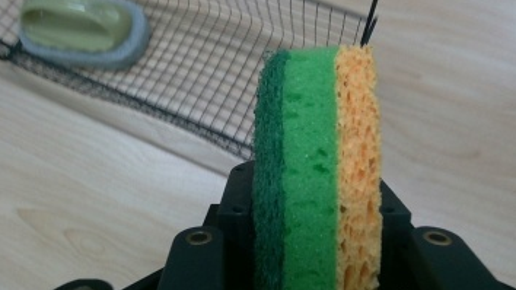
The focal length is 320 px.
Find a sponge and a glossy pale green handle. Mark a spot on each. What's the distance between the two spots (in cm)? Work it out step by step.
Sponge: at (92, 35), depth: about 32.3 cm
Glossy pale green handle: at (69, 21), depth: about 31.8 cm
Difference across the image: about 2.4 cm
Depth difference = 32.3 - 31.8 = 0.5 cm
Total distance = sqrt(difference across the image^2 + depth difference^2) = sqrt(2.4^2 + 0.5^2) = 2.5 cm
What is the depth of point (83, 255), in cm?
29.3
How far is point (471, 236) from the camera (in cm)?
27.3
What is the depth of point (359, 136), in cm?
6.5
